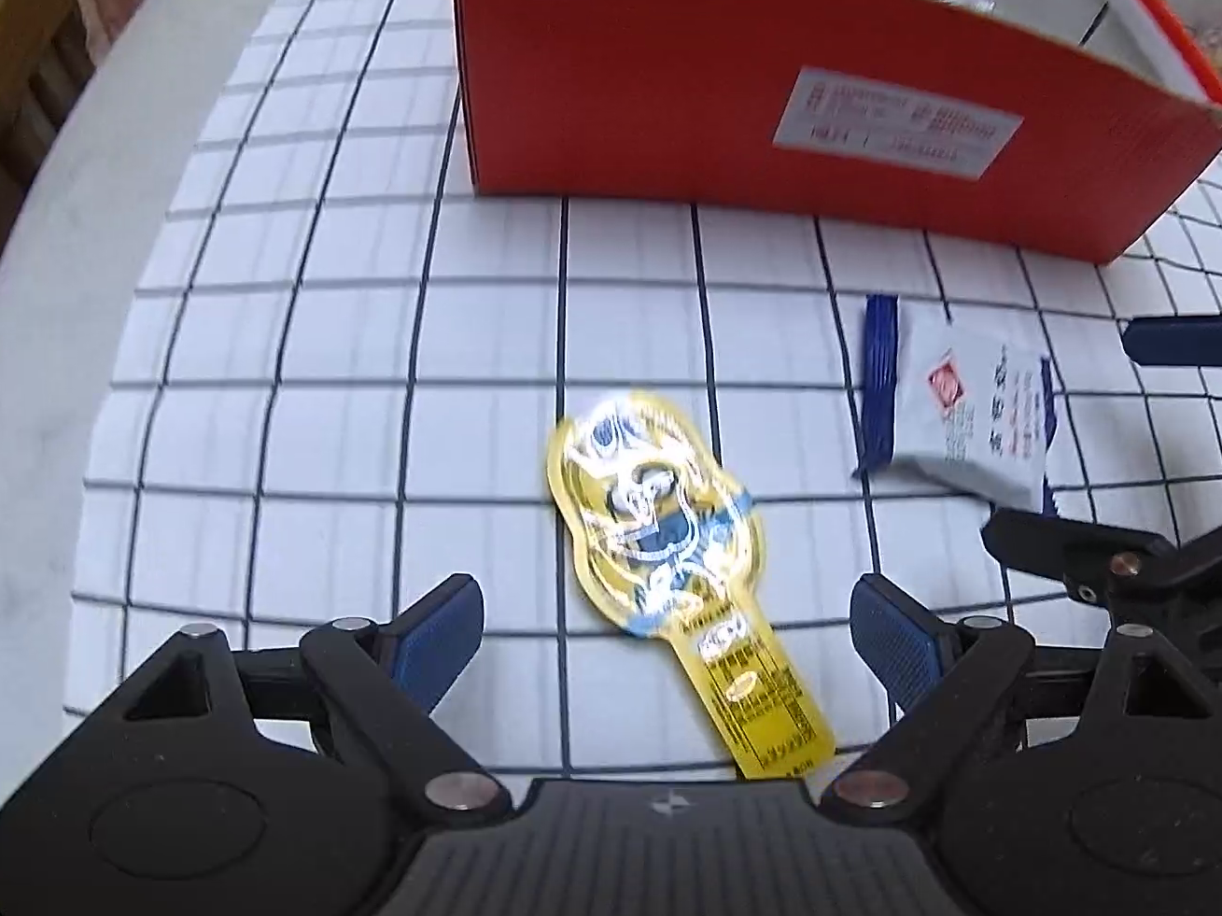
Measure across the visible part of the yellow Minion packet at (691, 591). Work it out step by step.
True size ≈ 4.4 cm
Edges: (610, 619), (761, 567)
Apparent size = √((761 - 610)² + (619 - 567)²) = 160 px
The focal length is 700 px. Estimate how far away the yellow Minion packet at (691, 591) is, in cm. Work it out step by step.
Distance from the camera = focal length × true size / apparent size = 700 × 4.4 / 160 = 19.3 cm
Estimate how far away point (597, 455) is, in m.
0.198
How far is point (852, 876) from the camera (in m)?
0.048
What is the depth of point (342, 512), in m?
0.191
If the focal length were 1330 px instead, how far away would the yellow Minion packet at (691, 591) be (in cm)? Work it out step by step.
Distance from the camera = focal length × true size / apparent size = 1330 × 4.4 / 160 = 36.6 cm
